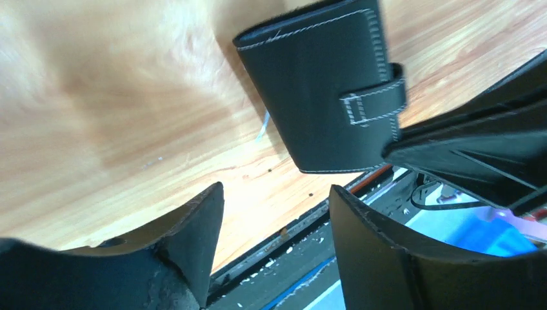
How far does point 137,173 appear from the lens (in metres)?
0.160

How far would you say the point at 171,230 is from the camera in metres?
0.085

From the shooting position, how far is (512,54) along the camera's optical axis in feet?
1.226

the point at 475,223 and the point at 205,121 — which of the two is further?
the point at 475,223

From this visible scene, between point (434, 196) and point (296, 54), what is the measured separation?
0.367 metres

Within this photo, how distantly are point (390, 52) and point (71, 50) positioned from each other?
222 mm

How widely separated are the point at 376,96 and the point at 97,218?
16.8 cm

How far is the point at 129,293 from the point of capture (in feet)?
0.185

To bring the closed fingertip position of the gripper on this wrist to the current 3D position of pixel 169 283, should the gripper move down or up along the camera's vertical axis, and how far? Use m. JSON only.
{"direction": "down", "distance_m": 0.017}

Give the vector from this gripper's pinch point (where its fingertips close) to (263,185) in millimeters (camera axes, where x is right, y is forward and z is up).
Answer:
(-10, 70, -4)

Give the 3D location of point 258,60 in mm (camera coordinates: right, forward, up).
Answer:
(-10, 144, 50)

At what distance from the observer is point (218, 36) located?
153 mm

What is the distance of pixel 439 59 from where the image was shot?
28.1cm

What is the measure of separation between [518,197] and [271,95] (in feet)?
0.507

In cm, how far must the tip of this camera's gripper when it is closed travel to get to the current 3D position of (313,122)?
4.5

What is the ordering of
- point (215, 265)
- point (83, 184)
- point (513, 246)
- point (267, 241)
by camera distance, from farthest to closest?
point (513, 246), point (267, 241), point (215, 265), point (83, 184)

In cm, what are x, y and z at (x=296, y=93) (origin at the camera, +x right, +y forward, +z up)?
(1.0, 15.1, 3.4)

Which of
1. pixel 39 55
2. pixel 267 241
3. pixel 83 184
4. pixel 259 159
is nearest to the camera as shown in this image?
pixel 39 55

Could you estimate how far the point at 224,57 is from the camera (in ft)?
0.522

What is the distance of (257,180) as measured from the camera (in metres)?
0.213

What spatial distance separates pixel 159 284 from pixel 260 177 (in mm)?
147

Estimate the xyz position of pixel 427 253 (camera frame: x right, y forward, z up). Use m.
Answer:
(0.035, 0.066, -0.023)

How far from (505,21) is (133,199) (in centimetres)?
42.9

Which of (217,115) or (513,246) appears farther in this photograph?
(513,246)

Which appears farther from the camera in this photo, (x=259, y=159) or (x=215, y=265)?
(x=215, y=265)

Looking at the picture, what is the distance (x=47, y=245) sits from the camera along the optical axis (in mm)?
149

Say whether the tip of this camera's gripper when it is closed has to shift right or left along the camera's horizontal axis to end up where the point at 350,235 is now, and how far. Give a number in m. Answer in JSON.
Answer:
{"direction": "right", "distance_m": 0.030}
